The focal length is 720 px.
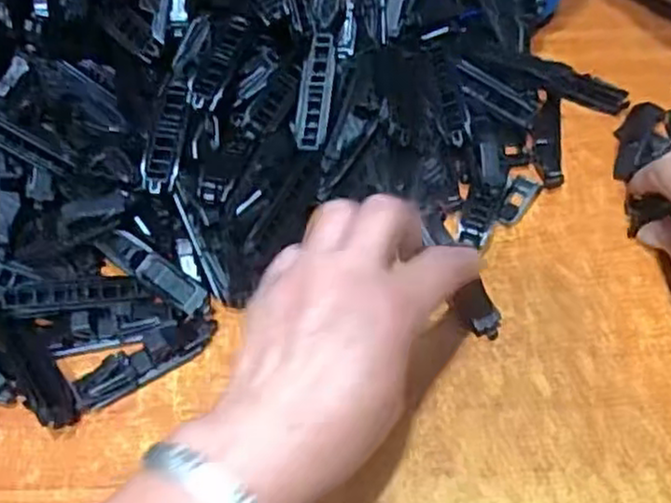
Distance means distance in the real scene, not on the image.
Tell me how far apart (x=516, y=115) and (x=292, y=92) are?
0.15 metres

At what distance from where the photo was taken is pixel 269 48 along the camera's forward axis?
450 millimetres

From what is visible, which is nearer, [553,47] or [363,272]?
[363,272]

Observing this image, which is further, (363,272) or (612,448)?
(612,448)

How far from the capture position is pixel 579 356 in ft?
1.25

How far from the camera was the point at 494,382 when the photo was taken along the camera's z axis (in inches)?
14.64

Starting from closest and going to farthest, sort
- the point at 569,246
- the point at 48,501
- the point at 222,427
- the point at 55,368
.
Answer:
the point at 222,427, the point at 48,501, the point at 55,368, the point at 569,246

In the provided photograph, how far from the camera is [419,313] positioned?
29.4 centimetres

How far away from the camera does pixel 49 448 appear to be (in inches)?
14.08

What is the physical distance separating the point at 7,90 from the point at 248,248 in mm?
176

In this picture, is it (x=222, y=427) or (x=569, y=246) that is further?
(x=569, y=246)

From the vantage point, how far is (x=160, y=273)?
1.273 ft

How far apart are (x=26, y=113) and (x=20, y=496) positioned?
0.715 feet

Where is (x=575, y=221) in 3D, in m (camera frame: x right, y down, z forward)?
(0.147, -0.018, 0.435)

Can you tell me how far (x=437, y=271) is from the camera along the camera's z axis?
310 mm

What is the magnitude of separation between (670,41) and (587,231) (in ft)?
0.68

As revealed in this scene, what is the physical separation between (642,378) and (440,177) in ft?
0.52

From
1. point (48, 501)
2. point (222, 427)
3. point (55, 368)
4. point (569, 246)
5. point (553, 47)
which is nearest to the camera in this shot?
point (222, 427)

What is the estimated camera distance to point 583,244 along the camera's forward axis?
1.394 feet

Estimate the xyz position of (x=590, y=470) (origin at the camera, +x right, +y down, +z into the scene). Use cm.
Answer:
(12.3, 10.6, 34.2)

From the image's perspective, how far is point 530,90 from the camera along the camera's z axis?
0.47 m

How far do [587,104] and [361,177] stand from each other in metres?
0.18

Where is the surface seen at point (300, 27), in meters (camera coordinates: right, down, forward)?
(-0.022, -0.140, 0.449)
